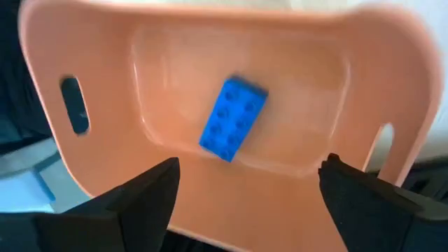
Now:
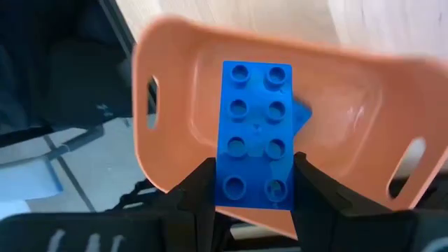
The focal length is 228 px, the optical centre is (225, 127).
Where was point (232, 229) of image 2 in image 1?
hidden
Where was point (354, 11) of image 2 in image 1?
out of view
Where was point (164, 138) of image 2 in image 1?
[103, 144]
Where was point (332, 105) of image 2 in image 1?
[289, 86]
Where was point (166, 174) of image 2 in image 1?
[104, 185]
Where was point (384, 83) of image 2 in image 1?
[350, 51]
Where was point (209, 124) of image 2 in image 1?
[160, 122]
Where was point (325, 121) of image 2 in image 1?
[285, 107]
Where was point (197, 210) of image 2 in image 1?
on the gripper
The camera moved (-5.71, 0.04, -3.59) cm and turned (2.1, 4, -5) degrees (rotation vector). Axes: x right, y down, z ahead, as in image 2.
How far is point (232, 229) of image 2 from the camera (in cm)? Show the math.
In image 1: hidden, so can't triangulate
Depth by eye ~ 30.5 cm
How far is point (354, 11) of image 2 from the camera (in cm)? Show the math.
In image 1: out of view, so can't triangulate
Depth by eye ~ 17.1 cm
